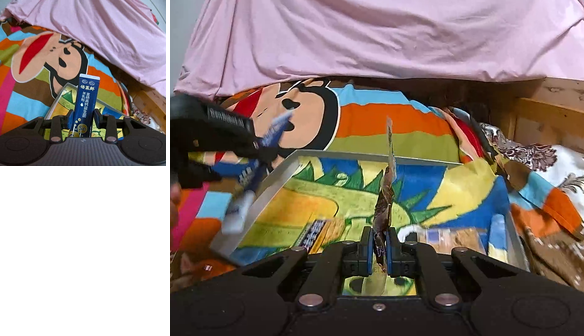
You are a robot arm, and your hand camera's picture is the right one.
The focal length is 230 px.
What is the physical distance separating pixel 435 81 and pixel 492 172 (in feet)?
1.419

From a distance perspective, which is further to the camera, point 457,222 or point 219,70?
point 219,70

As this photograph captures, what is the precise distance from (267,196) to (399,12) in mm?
533

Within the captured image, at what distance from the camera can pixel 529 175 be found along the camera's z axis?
324 millimetres

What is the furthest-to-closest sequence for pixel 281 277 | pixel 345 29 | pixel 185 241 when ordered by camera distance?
1. pixel 345 29
2. pixel 185 241
3. pixel 281 277

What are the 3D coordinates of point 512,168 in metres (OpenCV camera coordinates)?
(0.242, 0.000, 0.365)

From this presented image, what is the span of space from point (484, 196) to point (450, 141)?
0.174 m

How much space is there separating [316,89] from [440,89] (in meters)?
0.388

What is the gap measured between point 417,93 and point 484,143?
0.281m

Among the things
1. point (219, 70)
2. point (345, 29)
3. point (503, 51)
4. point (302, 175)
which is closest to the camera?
point (302, 175)

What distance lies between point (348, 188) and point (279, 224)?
0.410 feet

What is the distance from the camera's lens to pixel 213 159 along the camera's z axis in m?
0.378

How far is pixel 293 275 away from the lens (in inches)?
2.82

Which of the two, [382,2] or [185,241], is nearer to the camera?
[185,241]

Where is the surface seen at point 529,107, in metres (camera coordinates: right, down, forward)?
(0.396, -0.163, 0.494)

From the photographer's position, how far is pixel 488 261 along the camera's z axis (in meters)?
0.077

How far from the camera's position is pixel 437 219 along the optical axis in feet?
0.989

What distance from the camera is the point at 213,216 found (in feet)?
0.953

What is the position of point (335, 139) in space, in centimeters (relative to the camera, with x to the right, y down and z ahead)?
(-8.2, -5.7, 45.6)

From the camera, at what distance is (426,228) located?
0.892ft

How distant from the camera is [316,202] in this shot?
1.124 ft

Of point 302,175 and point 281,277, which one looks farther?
point 302,175

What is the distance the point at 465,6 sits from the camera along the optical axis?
0.457 metres
